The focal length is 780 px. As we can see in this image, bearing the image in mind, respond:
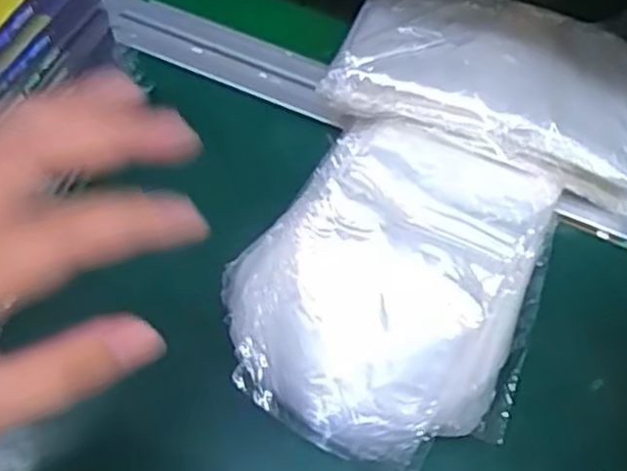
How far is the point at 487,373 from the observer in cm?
37.5

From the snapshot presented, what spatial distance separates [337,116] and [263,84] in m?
0.057

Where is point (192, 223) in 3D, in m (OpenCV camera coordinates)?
(-0.039, -0.004, 0.256)

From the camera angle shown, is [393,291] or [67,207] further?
[393,291]

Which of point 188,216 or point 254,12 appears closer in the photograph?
point 188,216

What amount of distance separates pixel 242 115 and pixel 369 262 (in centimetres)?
14.7

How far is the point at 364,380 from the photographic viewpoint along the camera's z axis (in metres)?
0.376

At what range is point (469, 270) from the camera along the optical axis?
0.400m

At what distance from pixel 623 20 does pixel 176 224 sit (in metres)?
0.355

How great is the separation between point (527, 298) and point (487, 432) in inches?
3.04

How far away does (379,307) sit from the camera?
391 millimetres

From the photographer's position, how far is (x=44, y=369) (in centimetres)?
24.7

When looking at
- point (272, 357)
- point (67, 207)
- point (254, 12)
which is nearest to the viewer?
point (67, 207)

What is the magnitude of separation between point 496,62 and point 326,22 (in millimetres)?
139

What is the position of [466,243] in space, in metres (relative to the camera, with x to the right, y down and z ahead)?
(0.080, 0.004, 0.407)

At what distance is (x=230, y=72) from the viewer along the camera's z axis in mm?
511

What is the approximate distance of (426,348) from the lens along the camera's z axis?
382mm

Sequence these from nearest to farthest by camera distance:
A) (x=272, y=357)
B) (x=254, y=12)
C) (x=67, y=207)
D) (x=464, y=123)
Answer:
(x=67, y=207) < (x=272, y=357) < (x=464, y=123) < (x=254, y=12)

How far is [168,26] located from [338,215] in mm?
204

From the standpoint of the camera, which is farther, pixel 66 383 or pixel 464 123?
pixel 464 123

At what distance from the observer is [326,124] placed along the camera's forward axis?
0.477 m

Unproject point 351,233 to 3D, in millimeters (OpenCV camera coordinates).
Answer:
(20, -1, 406)

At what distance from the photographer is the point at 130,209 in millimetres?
245
